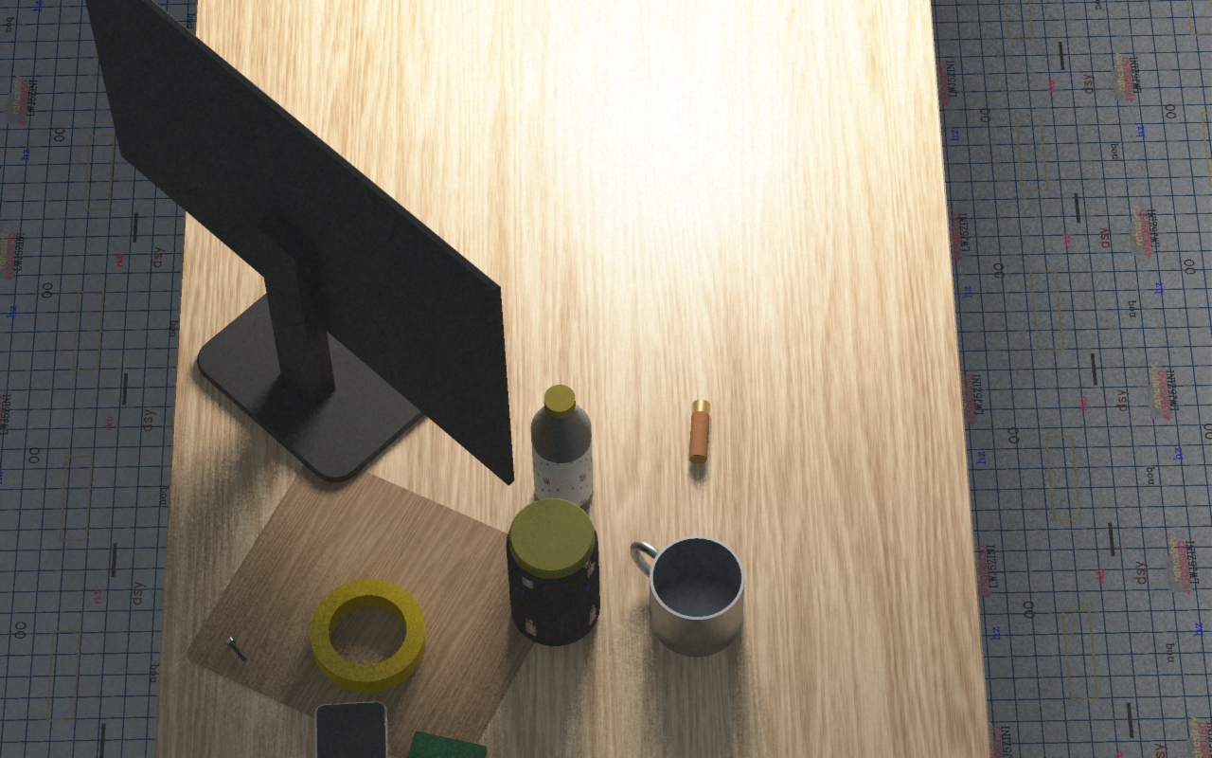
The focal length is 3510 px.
Q1. Depth reading at the monitor seen at (324,257)?
A1. Approximately 10.9 ft.

Q2. Give an estimate of the distance between the surface at (665,628) and the battery seen at (699,431).
A2. Approximately 0.8 ft.

Q3. What depth would a depth sensor at the camera report for the surface at (1085,484)?
A3. Approximately 14.5 ft.

Q4. camera to the jar seen at (553,572) distance pls
A4. Approximately 10.8 ft.

Q5. Give me the depth of the bottle seen at (562,449).
A5. Approximately 11.1 ft.

Q6. depth from camera for the battery seen at (699,431)
A6. Approximately 11.5 ft.

Q7. If I'm looking through this camera, how far away is the surface at (726,598)?
A7. Approximately 11.3 ft.

